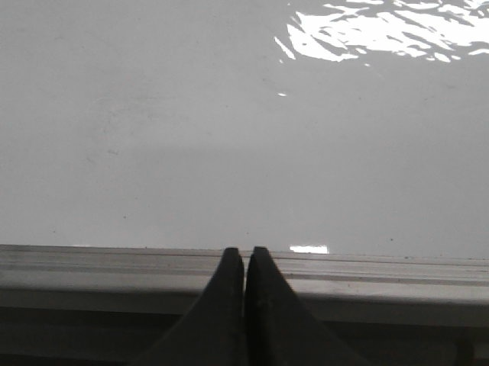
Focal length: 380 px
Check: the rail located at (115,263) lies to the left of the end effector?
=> Yes.
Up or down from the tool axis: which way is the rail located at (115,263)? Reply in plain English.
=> In the gripper's frame, pointing straight at the rail located at (115,263) requires the gripper to move down.
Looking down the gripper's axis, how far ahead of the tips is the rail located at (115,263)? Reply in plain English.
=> The fingertips would draw level with the rail located at (115,263) after a forward move of 5.5 cm.
